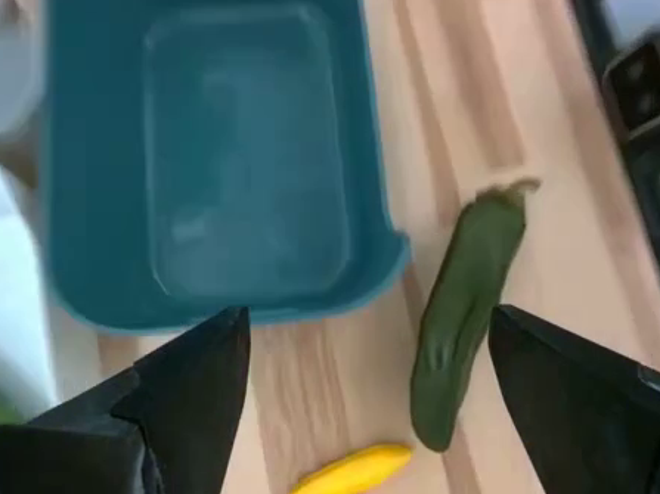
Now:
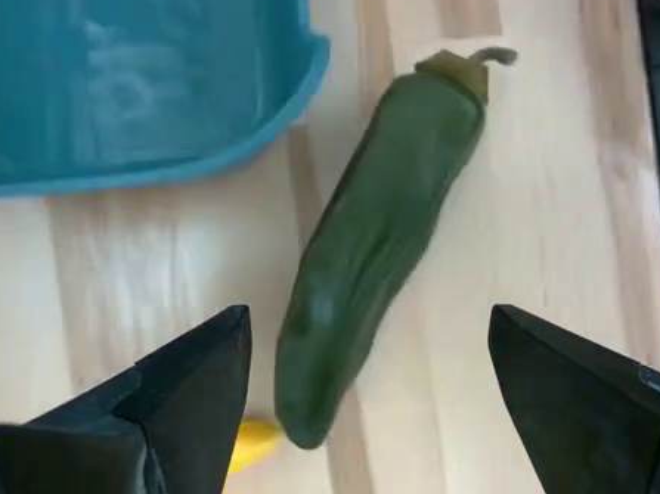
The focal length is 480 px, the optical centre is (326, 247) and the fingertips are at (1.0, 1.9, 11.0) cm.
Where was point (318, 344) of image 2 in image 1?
[439, 379]
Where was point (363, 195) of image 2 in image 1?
[457, 276]
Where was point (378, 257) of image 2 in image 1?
[470, 318]
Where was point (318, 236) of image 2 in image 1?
[429, 308]
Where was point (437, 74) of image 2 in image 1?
[490, 197]
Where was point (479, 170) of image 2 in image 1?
[528, 258]
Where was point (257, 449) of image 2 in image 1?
[399, 460]
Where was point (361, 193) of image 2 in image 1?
[455, 275]
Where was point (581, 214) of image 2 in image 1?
[600, 280]
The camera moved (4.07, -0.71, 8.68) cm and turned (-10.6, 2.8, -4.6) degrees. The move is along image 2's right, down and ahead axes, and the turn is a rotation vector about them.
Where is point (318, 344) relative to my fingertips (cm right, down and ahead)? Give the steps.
Same point in image 1: (439, 379)
Lens distortion: small
Corrected for the turn = (439, 379) rotated by (10.6, -2.8, 4.6) degrees = (404, 294)
Parallax in x = 404 - 318 = 86 px
Pixels from centre = 404 - 326 = 78 px
Depth = (focal length * move right - pixels from centre * move ahead) / parallax = (480 * 4.07 - 78 * 8.68) / 86 = (1953.6 - 677.04) / 86 = 1276.56 / 86 = 14.8 cm
Right of the camera = (x - centre x) * depth / focal length = (318 - 326) * 14.8 / 480 = -0.2 cm
Down from the camera = (y - centre y) * depth / focal length = (344 - 247) * 14.8 / 480 = 3.0 cm
Offset = (right, down, depth) - fingertips = (-0.2, 3.0, 14.8) - (1.0, 1.9, 11.0) = (-1.2, 1.1, 3.8) cm
Between the fingers? no
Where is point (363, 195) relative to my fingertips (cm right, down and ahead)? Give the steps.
Same point in image 1: (457, 276)
Lens distortion: small
Corrected for the turn = (457, 276) rotated by (10.6, -2.8, 4.6) degrees = (433, 197)
Parallax in x = 433 - 363 = 70 px
Pixels from centre = 433 - 326 = 107 px
Depth = (focal length * move right - pixels from centre * move ahead) / parallax = (480 * 4.07 - 107 * 8.68) / 70 = (1953.6 - 928.76) / 70 = 1024.84 / 70 = 14.6 cm
Right of the camera = (x - centre x) * depth / focal length = (363 - 326) * 14.6 / 480 = 1.1 cm
Down from the camera = (y - centre y) * depth / focal length = (195 - 247) * 14.6 / 480 = -1.6 cm
Offset = (right, down, depth) - fingertips = (1.1, -1.6, 14.6) - (1.0, 1.9, 11.0) = (0.1, -3.5, 3.6) cm
Between the fingers? no
